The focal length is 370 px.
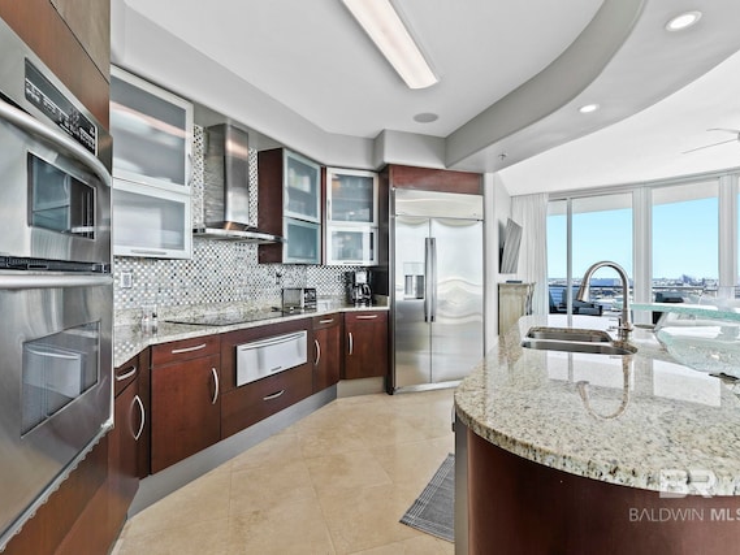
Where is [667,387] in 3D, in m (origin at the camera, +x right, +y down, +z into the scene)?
(0.80, 0.30, 0.97)

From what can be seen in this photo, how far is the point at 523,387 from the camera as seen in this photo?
989mm

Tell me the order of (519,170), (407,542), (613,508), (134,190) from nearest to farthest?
(613,508)
(407,542)
(134,190)
(519,170)

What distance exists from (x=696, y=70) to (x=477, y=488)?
267 centimetres

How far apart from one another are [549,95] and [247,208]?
2.41 metres

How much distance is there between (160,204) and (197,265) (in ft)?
2.18

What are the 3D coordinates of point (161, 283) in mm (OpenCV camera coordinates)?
(-1464, 46, 2601)

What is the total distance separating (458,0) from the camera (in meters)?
2.01

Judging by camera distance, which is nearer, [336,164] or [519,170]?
[336,164]

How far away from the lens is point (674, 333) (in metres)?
1.48

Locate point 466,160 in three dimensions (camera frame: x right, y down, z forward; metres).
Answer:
(0.98, -1.19, 3.74)

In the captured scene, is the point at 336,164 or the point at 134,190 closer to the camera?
the point at 134,190

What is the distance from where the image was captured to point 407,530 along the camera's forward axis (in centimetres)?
176

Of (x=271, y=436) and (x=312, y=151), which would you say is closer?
(x=271, y=436)

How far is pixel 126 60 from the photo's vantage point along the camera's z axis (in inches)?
81.2

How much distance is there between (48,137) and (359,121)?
122 inches

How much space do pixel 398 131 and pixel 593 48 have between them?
6.40 feet

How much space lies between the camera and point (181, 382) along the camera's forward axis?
2082 millimetres

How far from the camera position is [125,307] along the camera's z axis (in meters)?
2.38

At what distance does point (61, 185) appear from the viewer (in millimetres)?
900

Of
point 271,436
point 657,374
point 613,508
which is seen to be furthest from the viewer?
point 271,436

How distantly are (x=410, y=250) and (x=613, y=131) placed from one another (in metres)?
2.41

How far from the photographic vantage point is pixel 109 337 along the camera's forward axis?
1.20 m
